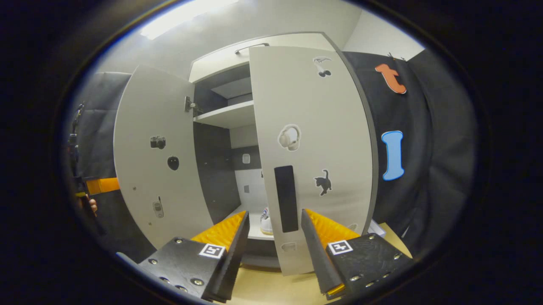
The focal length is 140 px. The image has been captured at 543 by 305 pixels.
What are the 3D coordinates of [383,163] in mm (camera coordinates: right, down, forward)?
(577, 46, 533)

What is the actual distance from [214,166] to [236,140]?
8.42 inches

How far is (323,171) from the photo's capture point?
26.8 cm

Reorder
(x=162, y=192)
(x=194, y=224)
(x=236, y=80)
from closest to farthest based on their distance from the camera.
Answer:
1. (x=162, y=192)
2. (x=194, y=224)
3. (x=236, y=80)

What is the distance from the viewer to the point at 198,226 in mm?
323

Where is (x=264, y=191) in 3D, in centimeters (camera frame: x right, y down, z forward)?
(-4.1, 19.8, 65.0)

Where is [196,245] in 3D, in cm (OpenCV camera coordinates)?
(-5.2, 6.9, 6.3)

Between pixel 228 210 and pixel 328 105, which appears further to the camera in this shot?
pixel 228 210

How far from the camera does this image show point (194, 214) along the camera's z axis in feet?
1.073

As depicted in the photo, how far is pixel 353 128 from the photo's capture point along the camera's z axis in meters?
0.257

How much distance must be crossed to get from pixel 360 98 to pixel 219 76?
1.399 feet

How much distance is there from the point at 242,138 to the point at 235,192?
0.991ft

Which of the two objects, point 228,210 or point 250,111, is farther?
point 228,210

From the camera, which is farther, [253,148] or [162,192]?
[253,148]

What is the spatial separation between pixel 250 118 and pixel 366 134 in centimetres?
38.5

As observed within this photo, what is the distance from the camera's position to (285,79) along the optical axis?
0.841 feet

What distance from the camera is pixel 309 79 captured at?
255 mm

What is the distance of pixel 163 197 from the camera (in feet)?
0.770

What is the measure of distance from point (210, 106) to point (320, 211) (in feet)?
1.809

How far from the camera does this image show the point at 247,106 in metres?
0.338

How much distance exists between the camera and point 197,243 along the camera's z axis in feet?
0.213

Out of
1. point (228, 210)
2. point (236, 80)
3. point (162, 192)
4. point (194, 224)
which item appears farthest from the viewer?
point (228, 210)

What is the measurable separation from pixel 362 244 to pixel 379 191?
737 mm
